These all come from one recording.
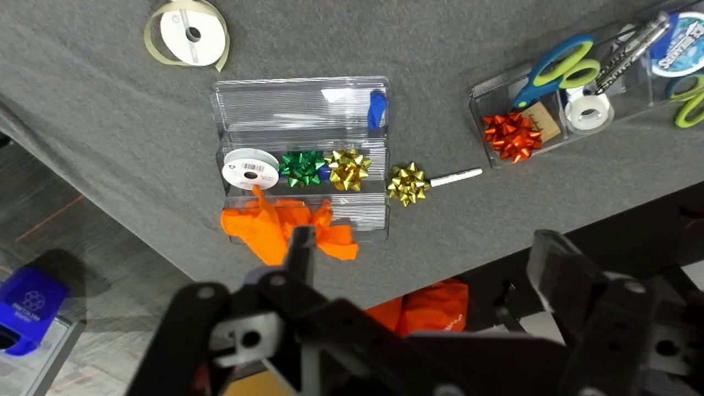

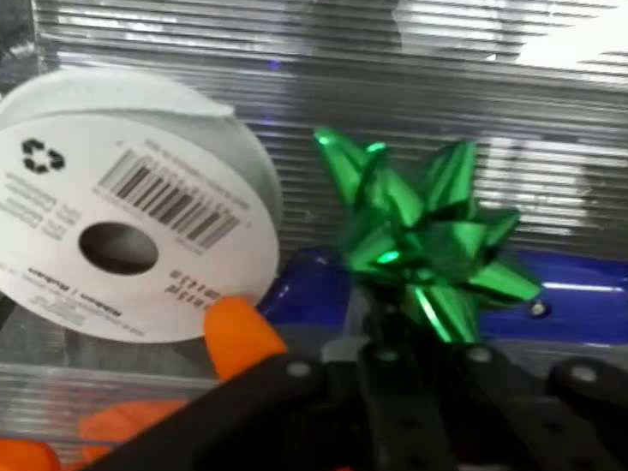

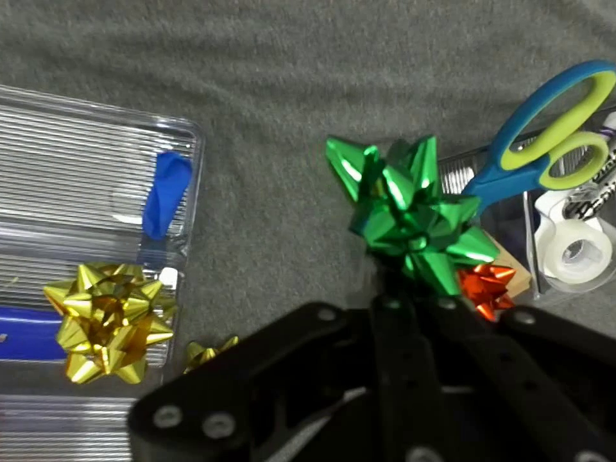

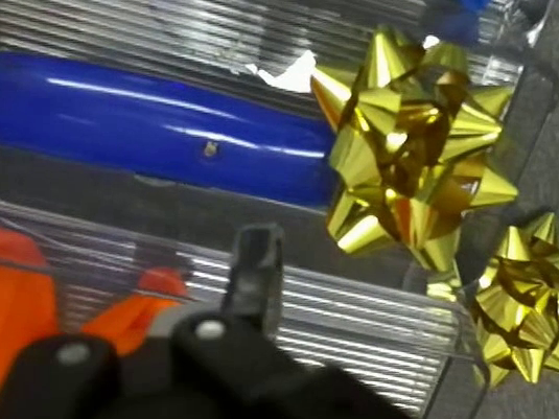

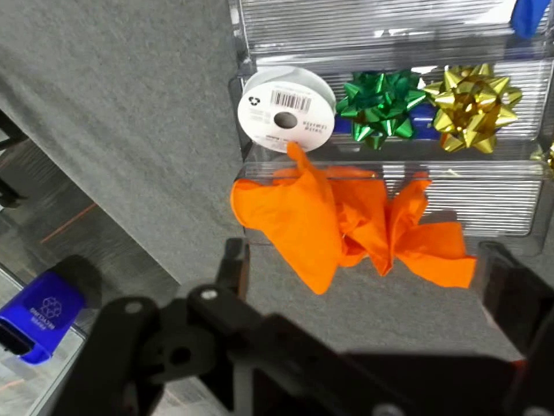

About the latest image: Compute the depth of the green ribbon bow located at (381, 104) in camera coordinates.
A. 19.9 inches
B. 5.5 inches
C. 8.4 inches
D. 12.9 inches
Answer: D.
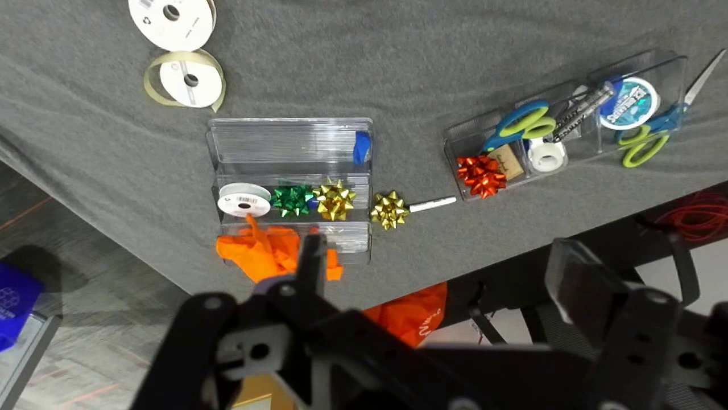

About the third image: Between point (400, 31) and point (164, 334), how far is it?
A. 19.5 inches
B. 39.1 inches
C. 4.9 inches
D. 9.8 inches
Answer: D.
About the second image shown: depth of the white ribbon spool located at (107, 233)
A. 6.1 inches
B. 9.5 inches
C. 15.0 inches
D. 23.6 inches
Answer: A.
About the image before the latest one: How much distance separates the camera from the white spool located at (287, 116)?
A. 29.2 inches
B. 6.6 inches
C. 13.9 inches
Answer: C.
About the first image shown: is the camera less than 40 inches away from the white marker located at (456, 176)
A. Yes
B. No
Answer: A.
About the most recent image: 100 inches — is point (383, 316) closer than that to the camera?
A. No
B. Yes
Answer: B.
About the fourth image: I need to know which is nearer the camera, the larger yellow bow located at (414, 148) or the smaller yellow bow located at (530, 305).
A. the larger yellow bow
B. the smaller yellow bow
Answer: A.
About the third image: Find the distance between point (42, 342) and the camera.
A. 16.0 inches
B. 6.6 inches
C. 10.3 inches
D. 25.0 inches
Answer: C.
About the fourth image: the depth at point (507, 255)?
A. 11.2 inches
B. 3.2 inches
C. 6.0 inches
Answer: A.
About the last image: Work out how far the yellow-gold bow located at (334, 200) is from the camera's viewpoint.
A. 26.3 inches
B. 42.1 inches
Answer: A.
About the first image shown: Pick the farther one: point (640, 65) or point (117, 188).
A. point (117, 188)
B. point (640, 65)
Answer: A.
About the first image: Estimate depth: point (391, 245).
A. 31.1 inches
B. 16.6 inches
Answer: A.
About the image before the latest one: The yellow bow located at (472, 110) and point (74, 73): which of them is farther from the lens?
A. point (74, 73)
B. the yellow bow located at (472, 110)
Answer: A.
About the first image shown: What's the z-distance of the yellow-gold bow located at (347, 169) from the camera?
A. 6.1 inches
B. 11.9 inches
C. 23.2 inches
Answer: C.
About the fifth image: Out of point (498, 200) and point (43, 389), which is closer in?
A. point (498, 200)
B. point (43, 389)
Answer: A.
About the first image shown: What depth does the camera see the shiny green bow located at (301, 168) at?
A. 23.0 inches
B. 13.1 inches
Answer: A.
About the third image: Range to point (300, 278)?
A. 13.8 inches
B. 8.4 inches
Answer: A.
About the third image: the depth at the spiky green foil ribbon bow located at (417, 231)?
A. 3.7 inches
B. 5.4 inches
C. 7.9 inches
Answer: B.
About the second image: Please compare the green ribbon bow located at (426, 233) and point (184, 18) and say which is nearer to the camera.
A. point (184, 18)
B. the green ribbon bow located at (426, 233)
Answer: B.
